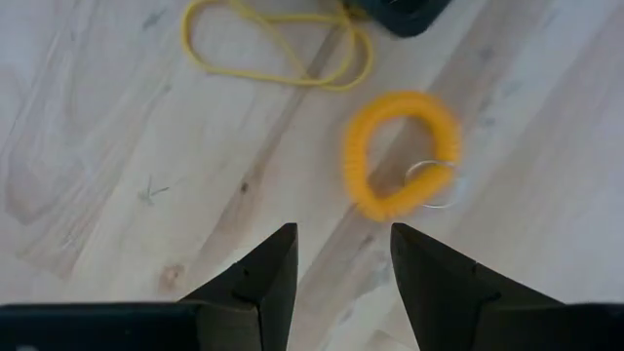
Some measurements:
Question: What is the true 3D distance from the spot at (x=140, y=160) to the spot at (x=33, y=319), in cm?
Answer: 11.4 centimeters.

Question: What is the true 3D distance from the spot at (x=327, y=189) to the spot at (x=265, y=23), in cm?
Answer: 7.3 centimeters.

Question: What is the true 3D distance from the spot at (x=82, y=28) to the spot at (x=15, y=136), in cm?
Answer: 5.6 centimeters.

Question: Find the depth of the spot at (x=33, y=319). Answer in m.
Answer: 0.036 meters.

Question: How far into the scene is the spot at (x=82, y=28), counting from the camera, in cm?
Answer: 12.6 centimeters.

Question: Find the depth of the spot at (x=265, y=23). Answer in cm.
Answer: 12.4 centimeters.

